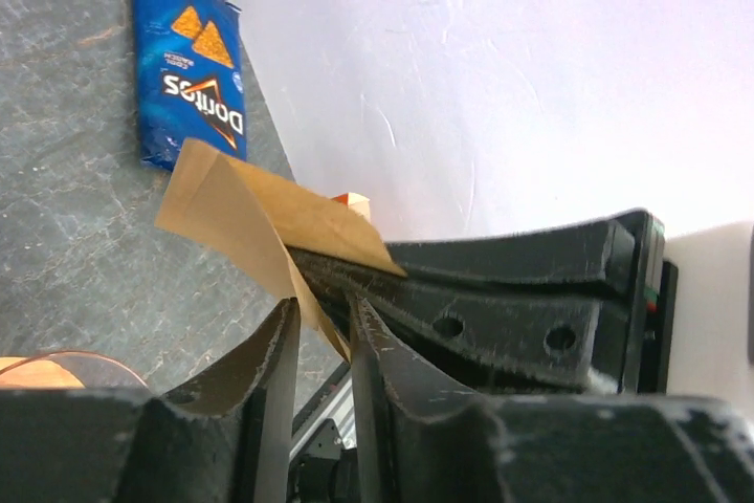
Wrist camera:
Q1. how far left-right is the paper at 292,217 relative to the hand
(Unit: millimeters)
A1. Left by 10 millimeters.

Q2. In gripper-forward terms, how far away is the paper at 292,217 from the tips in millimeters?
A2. 22 millimeters.

